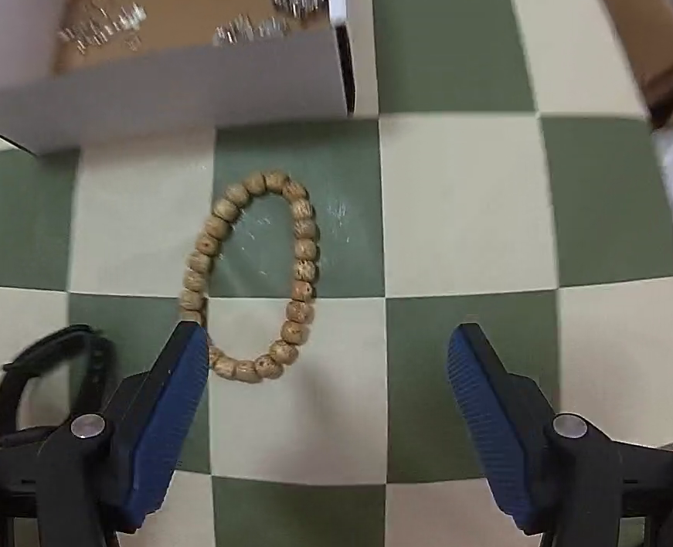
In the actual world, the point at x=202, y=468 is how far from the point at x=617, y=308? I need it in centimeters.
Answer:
19.5 cm
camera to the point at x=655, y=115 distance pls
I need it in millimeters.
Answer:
581 mm
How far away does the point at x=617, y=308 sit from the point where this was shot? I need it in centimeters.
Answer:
18.6 cm
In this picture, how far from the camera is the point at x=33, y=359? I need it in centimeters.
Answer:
18.9 cm
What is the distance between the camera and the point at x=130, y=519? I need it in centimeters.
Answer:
6.4 cm
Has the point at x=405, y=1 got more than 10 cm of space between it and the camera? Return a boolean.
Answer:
True
